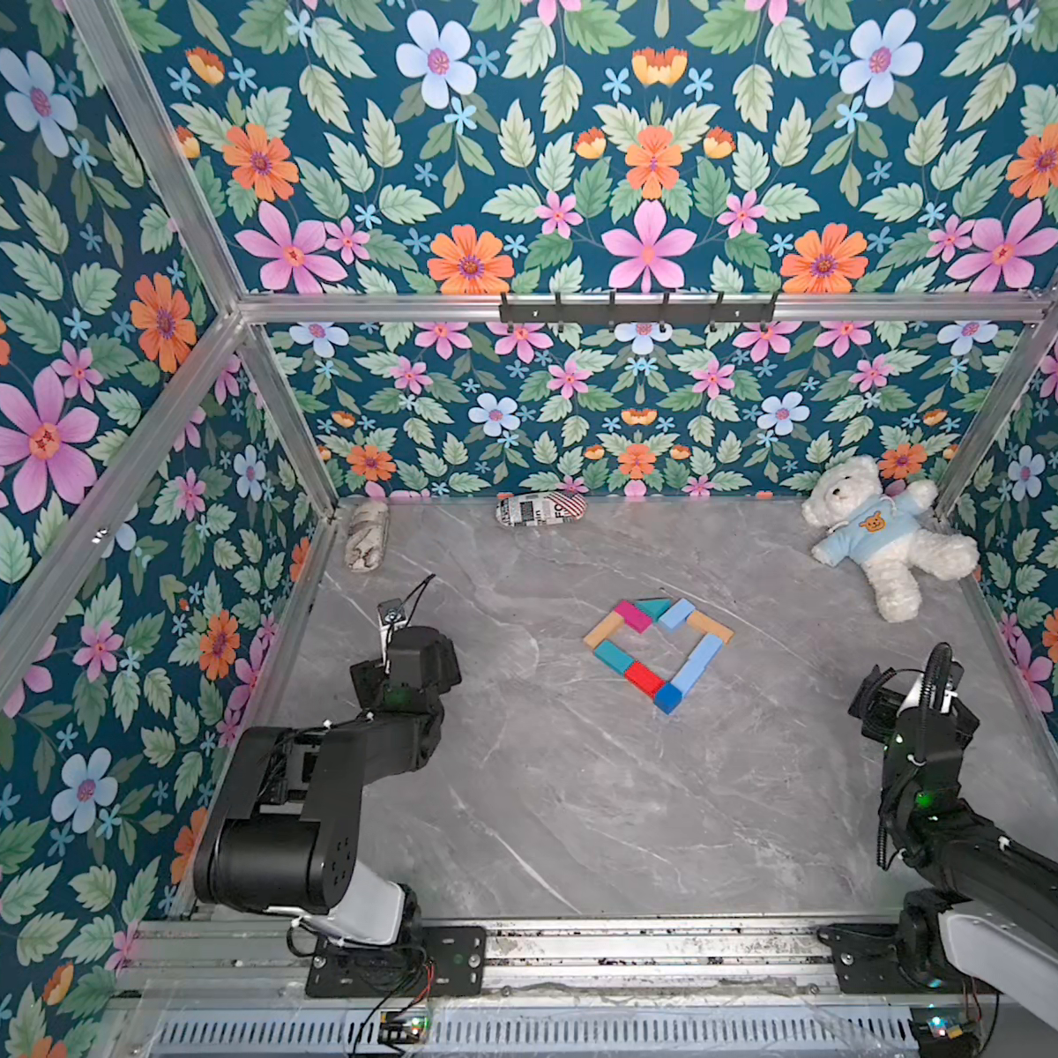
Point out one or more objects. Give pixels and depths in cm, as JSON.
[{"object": "magenta rectangular block", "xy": [634, 617], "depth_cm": 105.0}, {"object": "teal rectangular block", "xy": [609, 651], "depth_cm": 101.7}, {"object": "white teddy bear blue shirt", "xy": [872, 524], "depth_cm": 107.1}]
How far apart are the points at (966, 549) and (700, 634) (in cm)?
42.3
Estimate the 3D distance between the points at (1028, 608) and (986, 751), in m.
0.271
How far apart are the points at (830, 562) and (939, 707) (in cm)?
41.8
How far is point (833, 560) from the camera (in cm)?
111.5
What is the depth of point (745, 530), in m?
1.182
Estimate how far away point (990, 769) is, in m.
0.895
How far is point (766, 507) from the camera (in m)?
1.228
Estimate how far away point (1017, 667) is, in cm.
105.5
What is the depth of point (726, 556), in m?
1.143
